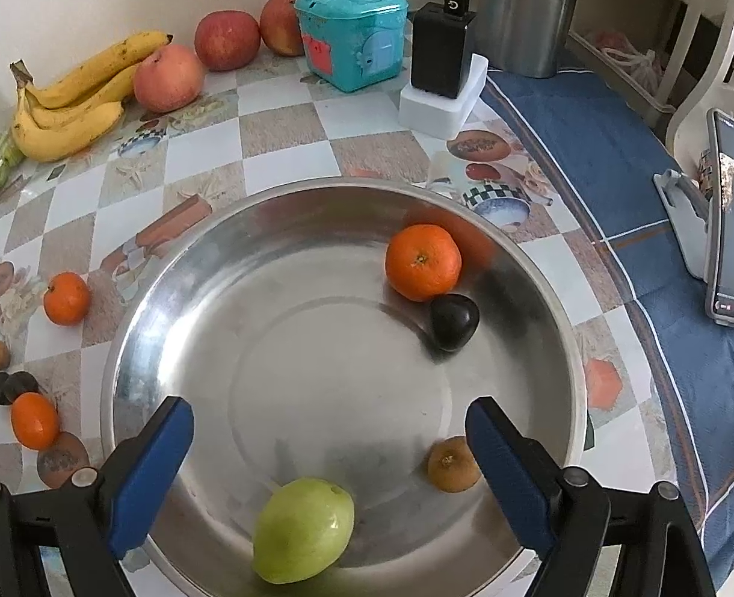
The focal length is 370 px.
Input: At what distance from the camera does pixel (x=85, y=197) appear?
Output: Around 247 mm.
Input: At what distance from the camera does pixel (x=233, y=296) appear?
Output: Around 203 mm.
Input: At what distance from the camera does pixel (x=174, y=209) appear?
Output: Around 237 mm.
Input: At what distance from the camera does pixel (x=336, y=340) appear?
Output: Around 195 mm.
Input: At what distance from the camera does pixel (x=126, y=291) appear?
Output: Around 209 mm.
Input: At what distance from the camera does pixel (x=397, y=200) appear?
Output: Around 202 mm.
